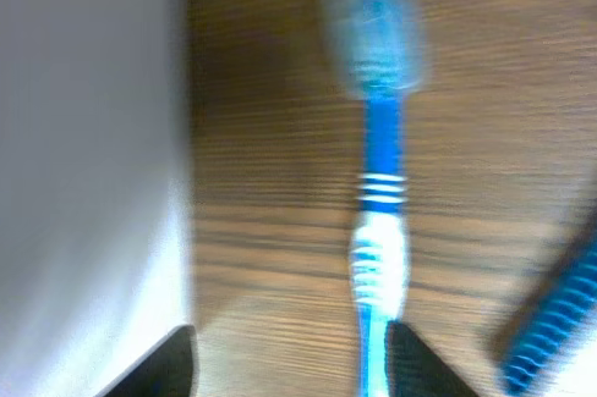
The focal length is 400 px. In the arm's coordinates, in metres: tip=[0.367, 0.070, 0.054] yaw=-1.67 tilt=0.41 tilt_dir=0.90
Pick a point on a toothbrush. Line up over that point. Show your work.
Toothbrush: at (379, 229)
Going straight down, the gripper lands at: (339, 259)
Offset right in the picture ≈ 0.015 m
Offset up in the picture ≈ 0.016 m
Picture right, in the arm's axes = (cos(yaw), sin(yaw)) = (cos(-1.67), sin(-1.67)) = (-0.099, -0.995)
Picture up, in the arm's axes = (-sin(yaw), cos(yaw)) = (0.995, -0.099)
Move = offset right * picture right + offset up * picture up = 0.015 * (-0.099, -0.995) + 0.016 * (0.995, -0.099) = (0.014, -0.017) m
Target = tip + move = (0.367, 0.070) + (0.014, -0.017) = (0.381, 0.053) m
Distance to move = sqrt(0.014^2 + (-0.017)^2) = 0.022 m
Already lined up (within 0.02 m)? 0.022 >= 0.02, so no
